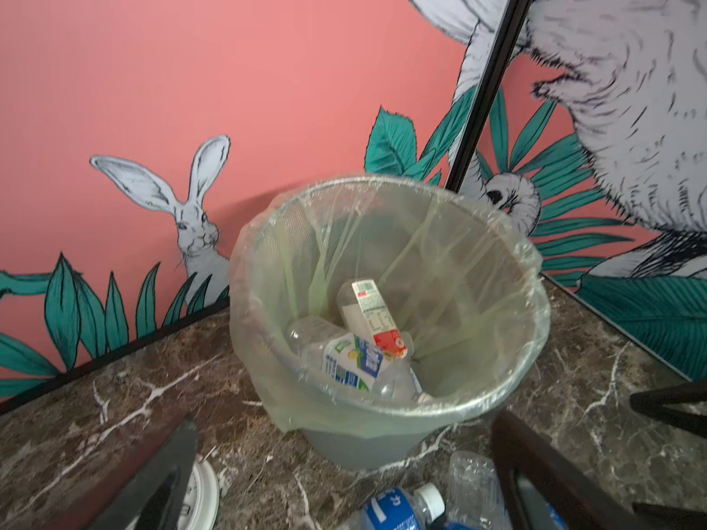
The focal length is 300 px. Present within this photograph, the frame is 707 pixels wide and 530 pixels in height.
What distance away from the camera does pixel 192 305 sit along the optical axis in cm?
55.7

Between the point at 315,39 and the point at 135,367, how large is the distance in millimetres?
543

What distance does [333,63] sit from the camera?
45.5 centimetres

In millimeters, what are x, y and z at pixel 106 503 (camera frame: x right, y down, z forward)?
(-50, 45, 60)

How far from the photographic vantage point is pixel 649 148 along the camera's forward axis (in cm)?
52.4

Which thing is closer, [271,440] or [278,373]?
[278,373]

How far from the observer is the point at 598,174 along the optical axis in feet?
1.95

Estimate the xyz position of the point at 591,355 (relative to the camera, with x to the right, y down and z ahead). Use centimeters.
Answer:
(43.1, 15.2, 56.9)

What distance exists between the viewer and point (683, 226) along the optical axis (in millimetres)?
528

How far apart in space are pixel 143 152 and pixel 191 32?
14.7cm

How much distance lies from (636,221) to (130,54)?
0.82 m

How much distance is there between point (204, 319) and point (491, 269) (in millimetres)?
476

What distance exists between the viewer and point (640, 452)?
470 millimetres

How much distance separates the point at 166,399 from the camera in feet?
1.47

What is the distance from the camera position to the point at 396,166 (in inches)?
27.16

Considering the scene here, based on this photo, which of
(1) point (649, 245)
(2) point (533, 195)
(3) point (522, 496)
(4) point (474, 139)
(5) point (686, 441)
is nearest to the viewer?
(3) point (522, 496)

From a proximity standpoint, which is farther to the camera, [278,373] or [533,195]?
[533,195]

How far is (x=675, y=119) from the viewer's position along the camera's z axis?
1.598 ft

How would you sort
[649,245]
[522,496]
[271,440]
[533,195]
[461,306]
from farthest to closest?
[533,195] > [649,245] > [271,440] > [461,306] > [522,496]

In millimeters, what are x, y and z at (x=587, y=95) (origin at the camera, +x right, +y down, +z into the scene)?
(431, -292, 561)

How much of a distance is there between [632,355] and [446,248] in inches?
18.71

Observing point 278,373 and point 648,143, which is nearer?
point 278,373

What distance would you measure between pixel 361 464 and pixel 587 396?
39.4 centimetres
